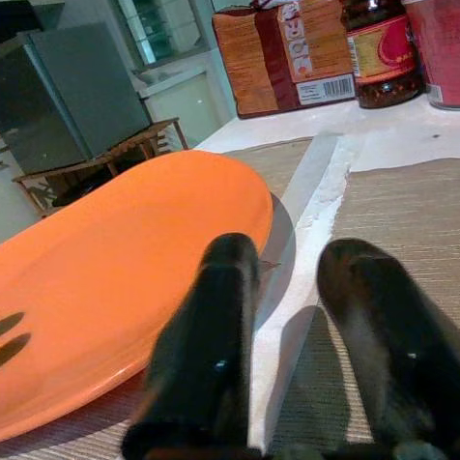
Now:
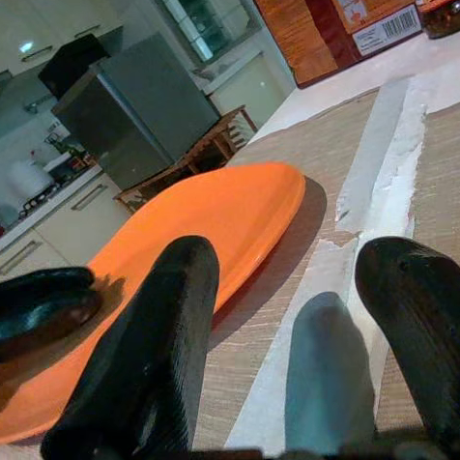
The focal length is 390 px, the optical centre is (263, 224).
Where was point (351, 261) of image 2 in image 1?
[268, 287]
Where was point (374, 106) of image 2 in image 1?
[306, 153]
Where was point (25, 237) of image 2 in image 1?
out of view
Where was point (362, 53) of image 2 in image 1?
[302, 102]
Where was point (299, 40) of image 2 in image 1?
[248, 74]
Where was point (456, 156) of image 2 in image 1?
[368, 213]
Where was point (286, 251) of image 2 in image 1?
hidden
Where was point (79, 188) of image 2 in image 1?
out of view
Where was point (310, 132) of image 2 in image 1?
[244, 163]
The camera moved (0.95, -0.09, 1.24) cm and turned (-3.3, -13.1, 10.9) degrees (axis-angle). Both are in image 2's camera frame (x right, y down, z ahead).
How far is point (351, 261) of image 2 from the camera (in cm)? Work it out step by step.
In image 1: (268, 287)
Lens distortion: small
Without the rotation = (268, 287) rotated by (3.3, 13.1, -10.9) degrees = (368, 255)
Shift in x = 368 − 351 = 17 px
Pixels from centre = 368 − 263 = 105 px
Depth = (focal length × move right − pixels from centre × move ahead) / shift = (390 × 0.95 − 105 × 1.24) / 17 = (370.5 − 130.2) / 17 = 240.3 / 17 = 14.1 cm
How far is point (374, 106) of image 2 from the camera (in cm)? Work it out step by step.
In image 1: (306, 153)
Lens distortion: small
Without the rotation = (306, 153) rotated by (3.3, 13.1, -10.9) degrees = (383, 109)
Shift in x = 383 − 374 = 9 px, too small to triangulate
Depth ≈ 27.5 cm
